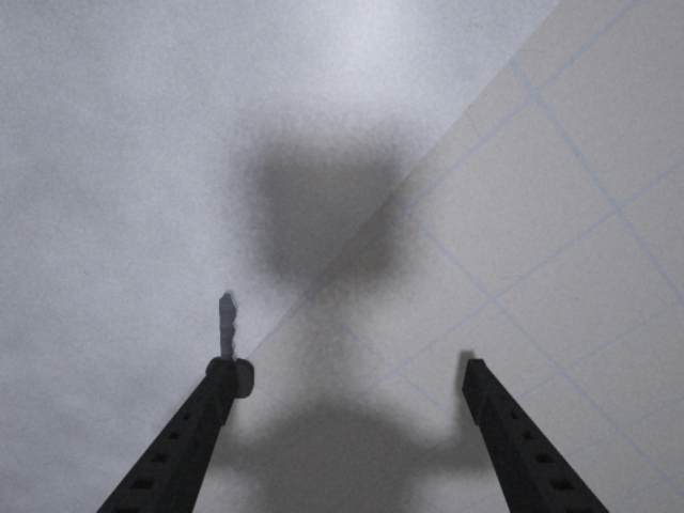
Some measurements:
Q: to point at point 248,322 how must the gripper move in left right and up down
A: left 0.037 m; up 0.018 m
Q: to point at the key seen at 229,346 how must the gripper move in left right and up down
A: left 0.045 m; up 0.008 m
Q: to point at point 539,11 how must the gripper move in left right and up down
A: right 0.046 m; up 0.112 m
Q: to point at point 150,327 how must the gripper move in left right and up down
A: left 0.075 m; up 0.014 m
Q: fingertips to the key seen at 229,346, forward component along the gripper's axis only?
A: roughly 0.005 m
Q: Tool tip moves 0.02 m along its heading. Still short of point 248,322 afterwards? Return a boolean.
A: false
